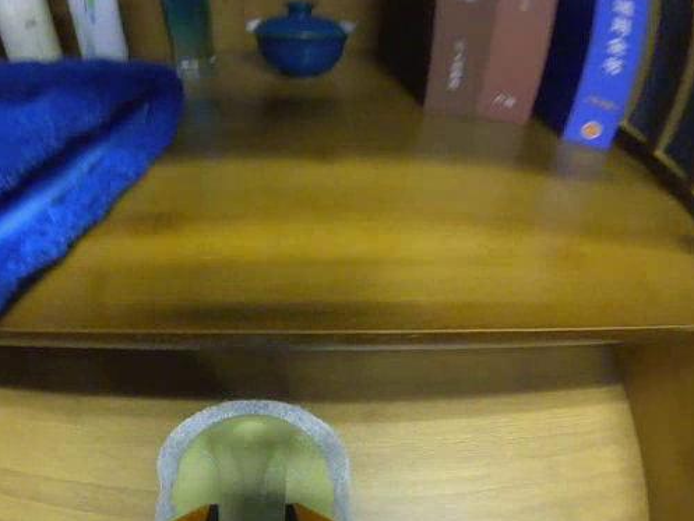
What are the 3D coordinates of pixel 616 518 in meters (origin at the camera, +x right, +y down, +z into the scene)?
(0.182, 0.167, 0.204)

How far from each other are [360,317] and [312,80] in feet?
0.799

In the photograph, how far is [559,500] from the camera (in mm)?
214

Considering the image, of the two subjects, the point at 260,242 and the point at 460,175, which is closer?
the point at 260,242

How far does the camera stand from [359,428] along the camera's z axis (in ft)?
0.785

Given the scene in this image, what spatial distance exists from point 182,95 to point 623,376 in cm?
35.3

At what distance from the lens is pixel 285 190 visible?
0.201 m

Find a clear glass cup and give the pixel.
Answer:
(254, 456)

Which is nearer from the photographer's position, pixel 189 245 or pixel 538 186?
pixel 189 245

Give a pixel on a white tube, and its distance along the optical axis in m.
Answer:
[94,3], 0.247 m

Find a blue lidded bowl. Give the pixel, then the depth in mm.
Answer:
(302, 41), 272 mm

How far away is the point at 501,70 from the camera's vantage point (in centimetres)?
26.1

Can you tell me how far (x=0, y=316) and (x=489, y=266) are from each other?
0.188 m

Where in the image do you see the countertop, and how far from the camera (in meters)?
(384, 243), 0.179 meters

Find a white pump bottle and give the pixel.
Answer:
(18, 4)

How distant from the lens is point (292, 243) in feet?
0.572

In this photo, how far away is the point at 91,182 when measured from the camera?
0.568ft

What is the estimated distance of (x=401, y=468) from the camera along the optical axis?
22.4 cm

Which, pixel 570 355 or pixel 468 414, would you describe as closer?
pixel 468 414

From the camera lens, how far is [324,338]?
14.4 cm

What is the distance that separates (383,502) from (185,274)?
0.168 meters

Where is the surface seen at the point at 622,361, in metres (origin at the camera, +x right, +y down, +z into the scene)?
(0.208, 0.072, 0.287)
